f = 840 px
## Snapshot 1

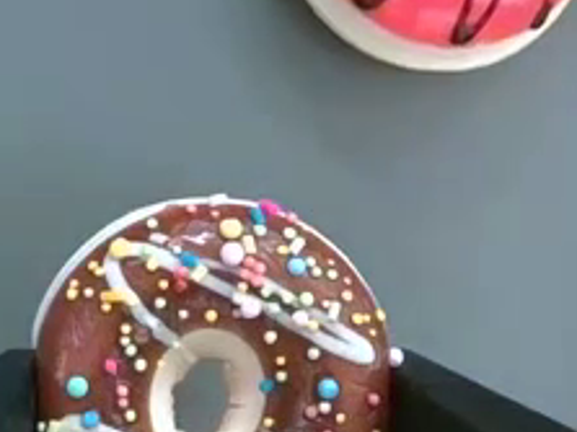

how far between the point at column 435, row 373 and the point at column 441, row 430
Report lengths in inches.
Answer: ~0.5 in
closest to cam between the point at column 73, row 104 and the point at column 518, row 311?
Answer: the point at column 73, row 104
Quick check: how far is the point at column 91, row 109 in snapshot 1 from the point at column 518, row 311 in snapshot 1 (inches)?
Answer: ~3.1 in
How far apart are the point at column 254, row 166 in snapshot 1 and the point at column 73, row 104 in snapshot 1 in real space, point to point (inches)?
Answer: ~1.2 in
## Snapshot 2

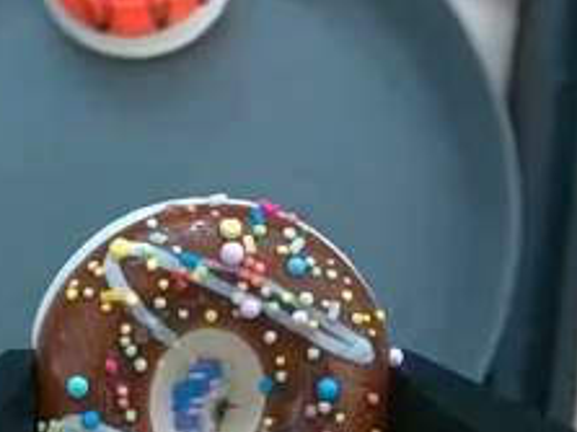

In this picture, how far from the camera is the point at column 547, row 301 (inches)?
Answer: ~8.1 in
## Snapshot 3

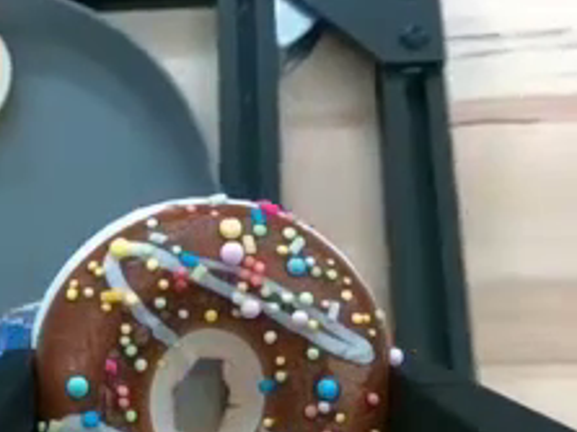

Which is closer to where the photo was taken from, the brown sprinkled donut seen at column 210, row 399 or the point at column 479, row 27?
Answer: the brown sprinkled donut seen at column 210, row 399
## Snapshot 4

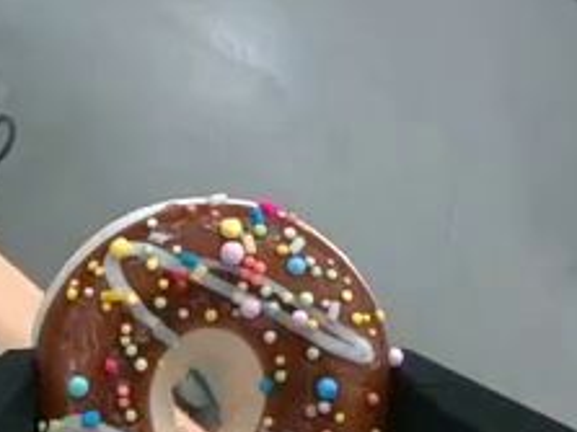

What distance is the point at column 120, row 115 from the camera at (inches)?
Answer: ~47.5 in
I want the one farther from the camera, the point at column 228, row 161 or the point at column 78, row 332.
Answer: the point at column 228, row 161
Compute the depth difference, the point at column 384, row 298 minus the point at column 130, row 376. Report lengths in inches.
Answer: ~45.8 in
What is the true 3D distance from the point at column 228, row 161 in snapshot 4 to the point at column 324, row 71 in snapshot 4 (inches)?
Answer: ~8.4 in
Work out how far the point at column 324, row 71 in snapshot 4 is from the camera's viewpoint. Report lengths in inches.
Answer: ~52.0 in
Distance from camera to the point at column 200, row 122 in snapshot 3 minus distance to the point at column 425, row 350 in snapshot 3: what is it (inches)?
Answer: ~1.6 in
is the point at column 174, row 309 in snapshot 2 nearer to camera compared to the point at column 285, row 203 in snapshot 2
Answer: yes
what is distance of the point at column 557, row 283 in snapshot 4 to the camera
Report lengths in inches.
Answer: ~53.0 in
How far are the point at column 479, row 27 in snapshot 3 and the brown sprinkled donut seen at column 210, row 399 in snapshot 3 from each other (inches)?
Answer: ~9.9 in
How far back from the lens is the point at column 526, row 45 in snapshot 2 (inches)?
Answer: ~8.8 in
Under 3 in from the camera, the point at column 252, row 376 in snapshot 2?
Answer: no
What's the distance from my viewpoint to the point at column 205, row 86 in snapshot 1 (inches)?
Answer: ~5.3 in
